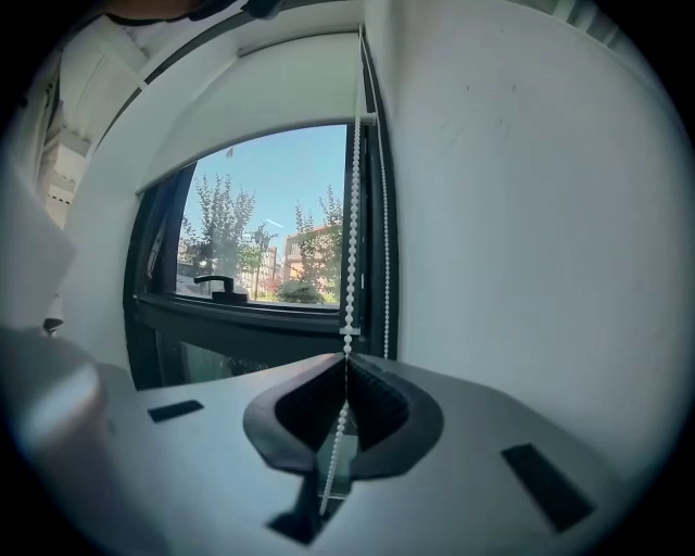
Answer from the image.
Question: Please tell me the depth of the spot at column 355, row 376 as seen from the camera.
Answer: The camera is 9.1 centimeters from the spot at column 355, row 376.

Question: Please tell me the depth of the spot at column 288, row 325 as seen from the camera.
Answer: The camera is 24.6 centimeters from the spot at column 288, row 325.

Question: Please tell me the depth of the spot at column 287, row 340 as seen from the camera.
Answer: The camera is 25.6 centimeters from the spot at column 287, row 340.

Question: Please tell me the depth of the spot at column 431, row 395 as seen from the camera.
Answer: The camera is 5.6 centimeters from the spot at column 431, row 395.

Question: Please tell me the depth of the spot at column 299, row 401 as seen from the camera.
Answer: The camera is 6.3 centimeters from the spot at column 299, row 401.

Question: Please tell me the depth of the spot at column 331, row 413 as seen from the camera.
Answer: The camera is 8.3 centimeters from the spot at column 331, row 413.

